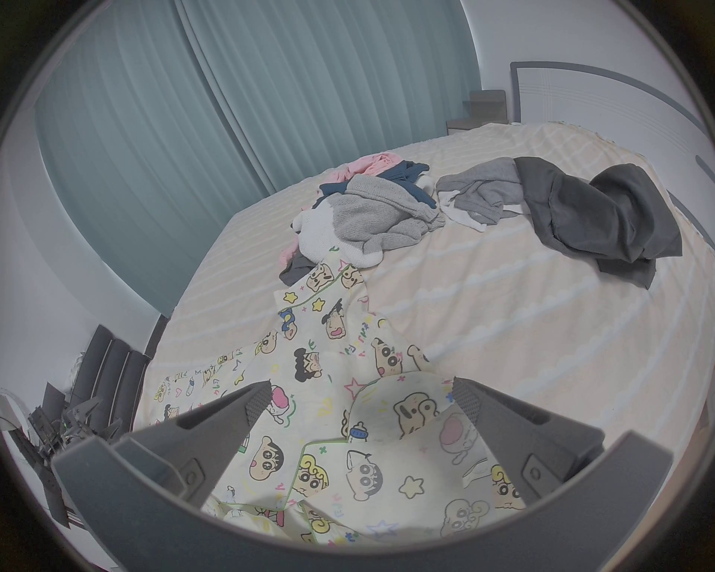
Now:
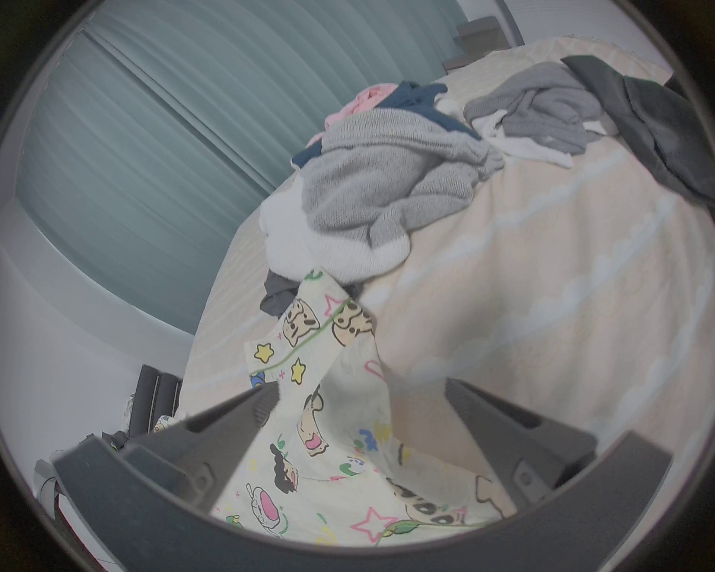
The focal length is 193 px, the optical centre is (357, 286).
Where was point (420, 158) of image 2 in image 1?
[398, 213]
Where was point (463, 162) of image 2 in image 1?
[421, 220]
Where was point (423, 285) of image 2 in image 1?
[386, 276]
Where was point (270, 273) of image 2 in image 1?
[299, 254]
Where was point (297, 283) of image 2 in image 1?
[315, 264]
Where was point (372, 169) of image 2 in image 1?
[372, 213]
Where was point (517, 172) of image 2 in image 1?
[449, 230]
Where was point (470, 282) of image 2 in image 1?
[407, 277]
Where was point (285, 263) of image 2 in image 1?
[313, 251]
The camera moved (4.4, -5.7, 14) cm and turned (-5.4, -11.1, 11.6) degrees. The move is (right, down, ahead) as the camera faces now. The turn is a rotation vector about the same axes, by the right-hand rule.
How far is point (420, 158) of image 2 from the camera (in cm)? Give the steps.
In image 1: (398, 213)
Lens distortion: too large to triangulate
Depth by eye ≈ 16.1 cm
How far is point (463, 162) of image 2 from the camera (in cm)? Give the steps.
In image 1: (421, 220)
Lens distortion: too large to triangulate
Depth by eye ≈ 15.4 cm
